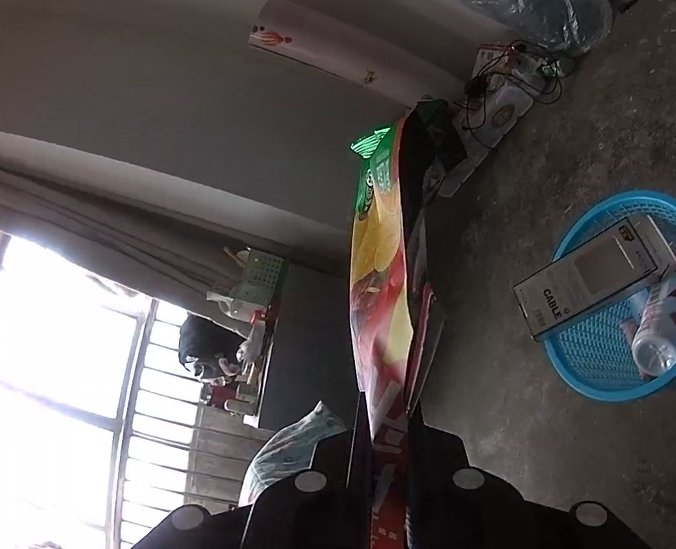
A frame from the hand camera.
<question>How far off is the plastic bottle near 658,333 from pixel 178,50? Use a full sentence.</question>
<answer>Measured point to point, pixel 178,50 and the plastic bottle near 658,333 are 1.7 metres apart.</answer>
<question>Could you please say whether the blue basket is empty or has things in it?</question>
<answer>The blue basket has things in it, including a box marked "CABLE" and a clear plastic bottle.</answer>
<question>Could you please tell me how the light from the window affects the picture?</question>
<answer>The window is so bright that it is washed out to white, while much of the room looks dim.</answer>
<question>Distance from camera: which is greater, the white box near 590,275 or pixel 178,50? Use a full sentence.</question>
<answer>Between the white box near 590,275 and pixel 178,50, the more distant from the lens is pixel 178,50.</answer>
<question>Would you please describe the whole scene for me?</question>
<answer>This is a tilted view of a room with a bare grey floor and a bright barred window. A gripper at the bottom holds a colourful packet upright in the middle of the view. A blue basket holding a box and a clear bottle sits on the right, and assorted items are gathered near the window and along the wall.</answer>
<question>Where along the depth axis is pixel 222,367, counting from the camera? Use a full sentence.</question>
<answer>The range from the camera to pixel 222,367 is 1.6 metres.</answer>
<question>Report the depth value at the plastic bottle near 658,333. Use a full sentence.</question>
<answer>The distance from the camera to the plastic bottle near 658,333 is 0.3 metres.</answer>
